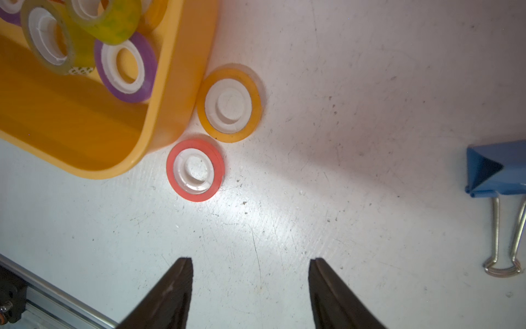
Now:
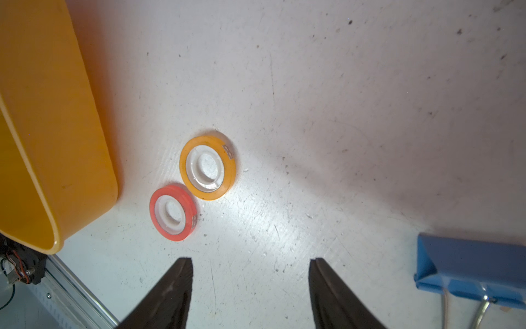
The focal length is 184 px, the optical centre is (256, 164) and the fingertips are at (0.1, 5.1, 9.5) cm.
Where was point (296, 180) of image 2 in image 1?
[345, 119]
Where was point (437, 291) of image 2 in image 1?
[491, 194]
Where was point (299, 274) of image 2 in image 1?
[353, 218]
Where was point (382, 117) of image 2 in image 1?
[428, 38]
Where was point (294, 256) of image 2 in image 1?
[346, 200]
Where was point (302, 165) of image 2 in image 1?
[350, 102]
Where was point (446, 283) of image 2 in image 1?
[495, 187]
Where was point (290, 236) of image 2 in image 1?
[341, 180]
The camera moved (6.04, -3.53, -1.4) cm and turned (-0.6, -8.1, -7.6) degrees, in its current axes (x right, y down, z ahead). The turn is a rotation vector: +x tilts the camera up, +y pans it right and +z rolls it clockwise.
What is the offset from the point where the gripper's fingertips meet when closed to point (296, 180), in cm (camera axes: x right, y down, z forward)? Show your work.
In image 1: (345, 119)
Lens distortion: small
Without the rotation = (345, 119) rotated by (0.6, 8.1, 7.6) degrees = (386, 128)
Parallax in x = 386 - 296 = 90 px
Pixels from centre = 386 - 256 = 130 px
Depth = (focal length · move right - pixels from centre · move ahead) / parallax = (184 · 6.04 - 130 · (-1.4)) / 90 = (1111.36 - (-182)) / 90 = 1293.36 / 90 = 14.4 cm
Right of the camera = (x - centre x) · depth / focal length = (296 - 256) · 14.4 / 184 = 3.1 cm
Down from the camera = (y - centre y) · depth / focal length = (180 - 164) · 14.4 / 184 = 1.3 cm
Offset = (right, down, depth) - fingertips = (3.1, 1.3, 14.4) - (0.1, 5.1, 9.5) = (3.0, -3.8, 4.9) cm
Between the fingers? no
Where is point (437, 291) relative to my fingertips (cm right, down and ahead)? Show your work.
In image 1: (491, 194)
Lens distortion: small
Without the rotation = (491, 194) rotated by (0.6, 8.1, 7.6) degrees = (566, 238)
Parallax in x = 566 - 437 = 129 px
Pixels from centre = 566 - 256 = 310 px
Depth = (focal length · move right - pixels from centre · move ahead) / parallax = (184 · 6.04 - 310 · (-1.4)) / 129 = (1111.36 - (-434)) / 129 = 1545.36 / 129 = 12.0 cm
Right of the camera ≈ 11.8 cm
Down from the camera ≈ 7.7 cm
Offset = (right, down, depth) - fingertips = (11.8, 7.7, 12.0) - (0.1, 5.1, 9.5) = (11.7, 2.6, 2.5) cm
Between the fingers? no
